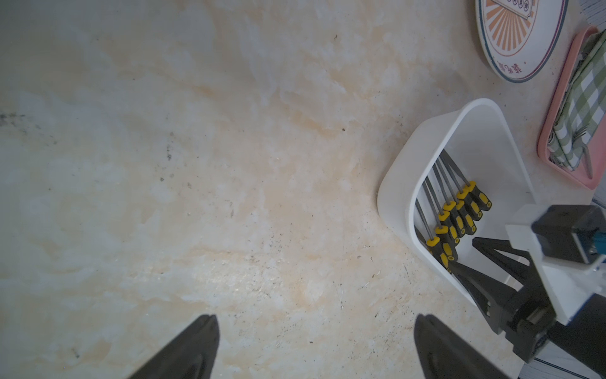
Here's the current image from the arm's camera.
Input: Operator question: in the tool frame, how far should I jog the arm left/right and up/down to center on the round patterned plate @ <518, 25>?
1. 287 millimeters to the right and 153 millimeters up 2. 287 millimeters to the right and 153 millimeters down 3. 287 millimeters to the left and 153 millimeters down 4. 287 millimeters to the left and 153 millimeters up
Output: 1
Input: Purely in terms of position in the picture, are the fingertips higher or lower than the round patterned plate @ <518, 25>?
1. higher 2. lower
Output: 2
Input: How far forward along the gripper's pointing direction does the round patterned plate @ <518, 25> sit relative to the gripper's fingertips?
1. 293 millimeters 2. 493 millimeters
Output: 1
